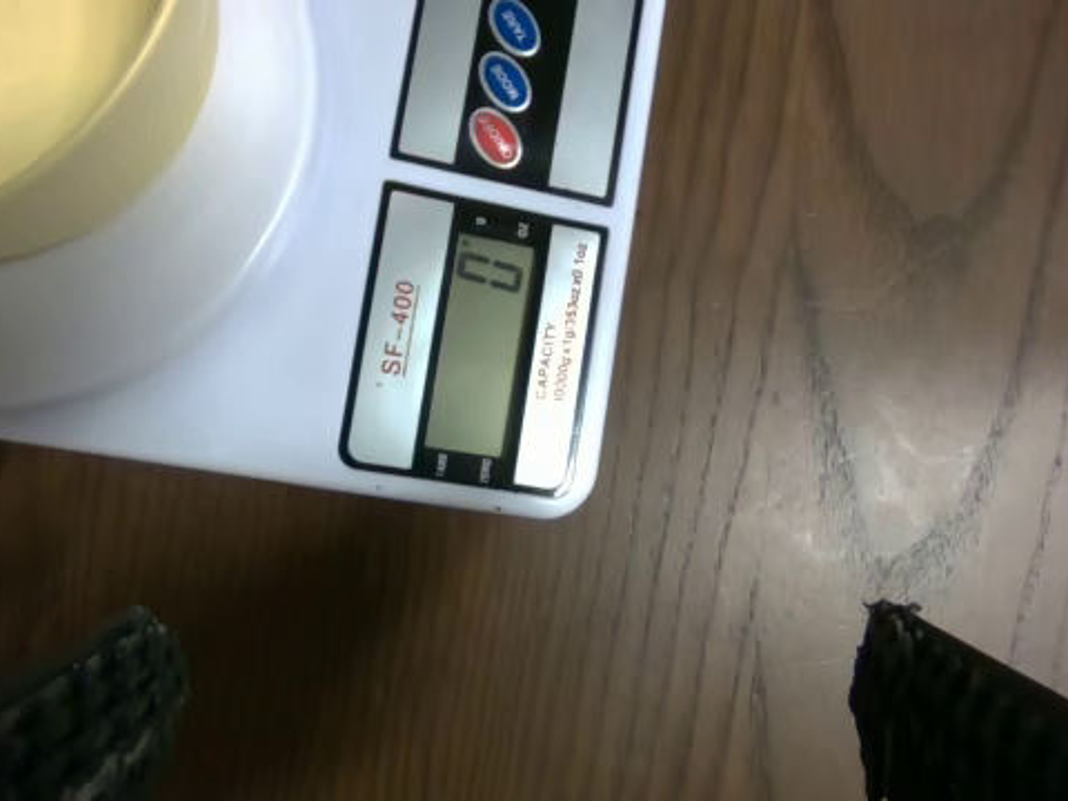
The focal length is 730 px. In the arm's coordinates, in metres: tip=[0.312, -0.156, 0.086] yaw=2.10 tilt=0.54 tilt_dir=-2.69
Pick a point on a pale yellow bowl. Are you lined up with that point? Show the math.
Pale yellow bowl: pixel (1, 110)
Going straight down, the gripper lands at: (502, 562)
Error right in the image ~ -0.107 m
Error up in the image ~ 0.100 m
Image right, in the arm's axes = (cos(yaw), sin(yaw)) = (cos(2.10), sin(2.10)) = (-0.505, 0.863)
Image up, in the arm's axes = (-sin(yaw), cos(yaw)) = (-0.863, -0.505)
Move = error right * image right + error up * image up = -0.107 * (-0.505, 0.863) + 0.100 * (-0.863, -0.505) = (-0.032, -0.143) m
Target = tip + move = (0.312, -0.156) + (-0.032, -0.143) = (0.280, -0.299) m
Distance to move = sqrt((-0.032)**2 + (-0.143)**2) = 0.147 m
Lined up (within 0.02 m)? 0.147 >= 0.02, so no
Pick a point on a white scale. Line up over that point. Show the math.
White scale: pixel (328, 323)
Going straight down, the gripper lands at: (502, 562)
Error right in the image ~ -0.041 m
Error up in the image ~ 0.058 m
Image right, in the arm's axes = (cos(yaw), sin(yaw)) = (cos(2.10), sin(2.10)) = (-0.505, 0.863)
Image up, in the arm's axes = (-sin(yaw), cos(yaw)) = (-0.863, -0.505)
Move = error right * image right + error up * image up = -0.041 * (-0.505, 0.863) + 0.058 * (-0.863, -0.505) = (-0.029, -0.065) m
Target = tip + move = (0.312, -0.156) + (-0.029, -0.065) = (0.283, -0.221) m
Distance to move = sqrt((-0.029)**2 + (-0.065)**2) = 0.071 m
Lined up already (within 0.02 m)? 0.071 >= 0.02, so no
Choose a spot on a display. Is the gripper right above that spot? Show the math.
Display: pixel (490, 281)
Going straight down, the gripper lands at: (502, 562)
Error right in the image ~ -0.004 m
Error up in the image ~ 0.069 m
Image right, in the arm's axes = (cos(yaw), sin(yaw)) = (cos(2.10), sin(2.10)) = (-0.505, 0.863)
Image up, in the arm's axes = (-sin(yaw), cos(yaw)) = (-0.863, -0.505)
Move = error right * image right + error up * image up = -0.004 * (-0.505, 0.863) + 0.069 * (-0.863, -0.505) = (-0.058, -0.038) m
Target = tip + move = (0.312, -0.156) + (-0.058, -0.038) = (0.254, -0.194) m
Distance to move = sqrt((-0.058)**2 + (-0.038)**2) = 0.069 m
Lined up (within 0.02 m)? 0.069 >= 0.02, so no
